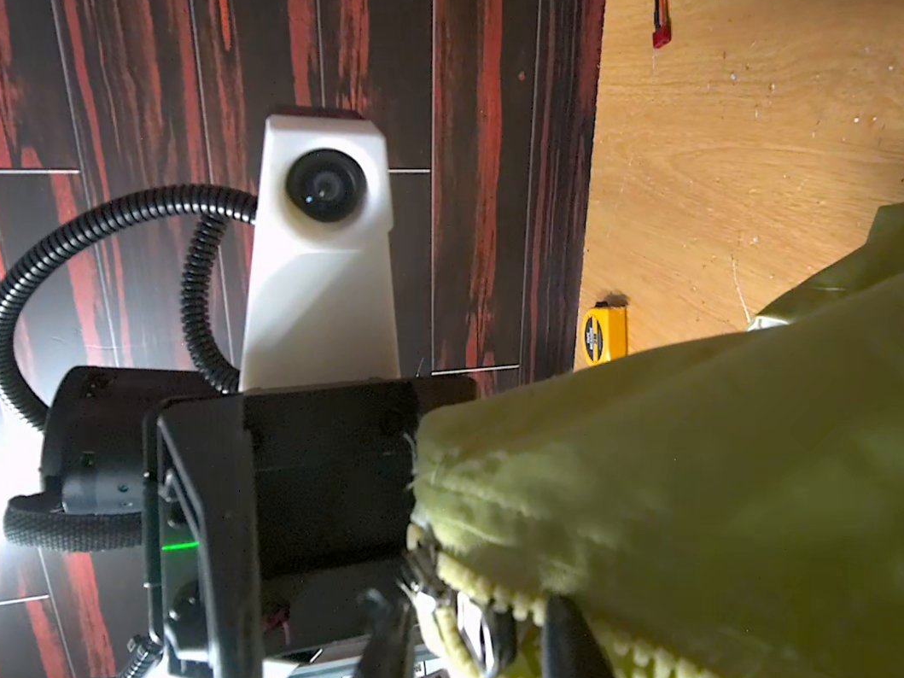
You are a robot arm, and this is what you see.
Find the left/right offset of the pale zipper teeth relative to the tips of the gripper. Reply in plain English. 3.1 cm right or so.
